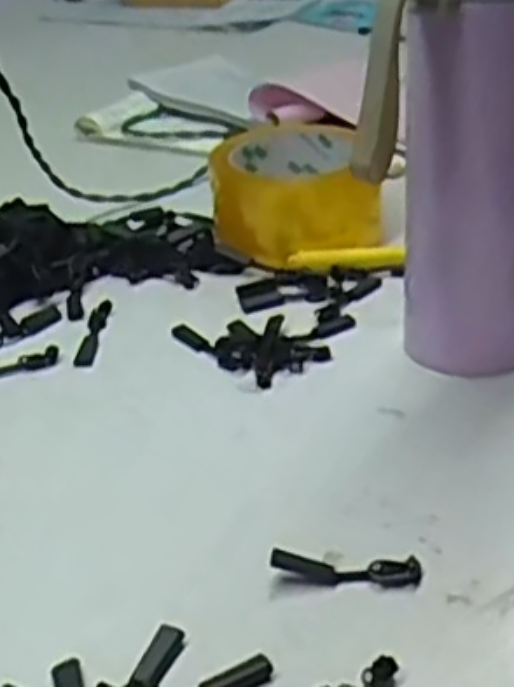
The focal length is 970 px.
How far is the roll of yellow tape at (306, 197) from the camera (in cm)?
59.6
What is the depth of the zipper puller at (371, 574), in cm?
35.1
